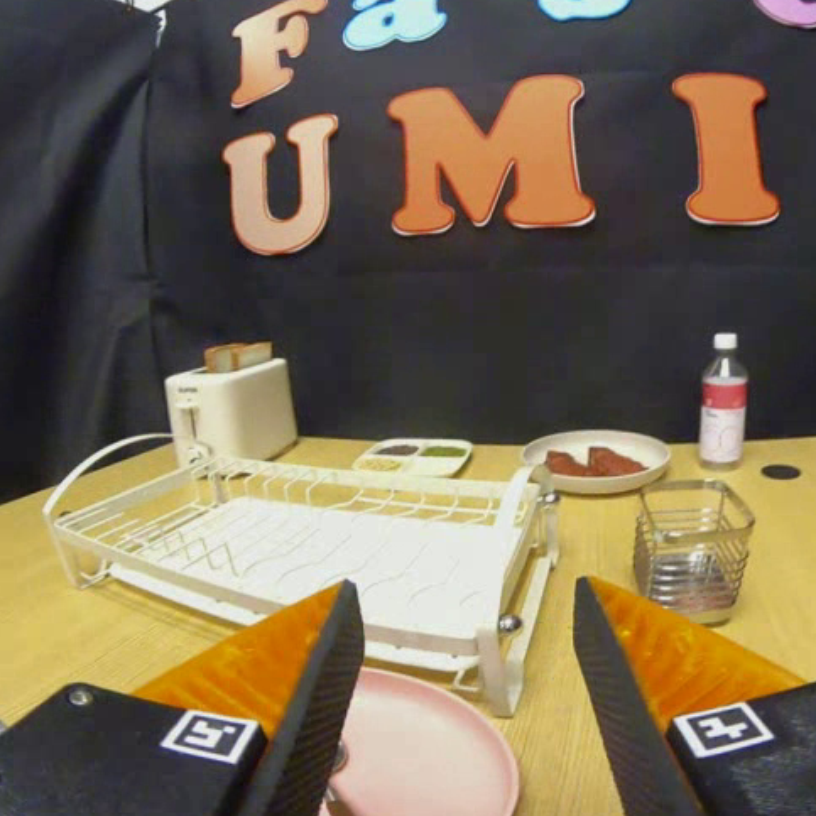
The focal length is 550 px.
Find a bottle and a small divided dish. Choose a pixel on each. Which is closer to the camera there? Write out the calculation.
Bottle: at (722, 401), depth ≈ 63.0 cm
Small divided dish: at (416, 455), depth ≈ 74.7 cm
Compare the depths: 63.0 < 74.7
Answer: bottle
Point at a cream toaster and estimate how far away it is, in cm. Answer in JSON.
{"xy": [232, 404], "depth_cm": 67.2}
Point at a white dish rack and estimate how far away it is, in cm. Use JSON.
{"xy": [313, 541], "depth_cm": 48.0}
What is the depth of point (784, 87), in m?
0.675
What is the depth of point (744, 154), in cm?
72.3
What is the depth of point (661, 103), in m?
0.743
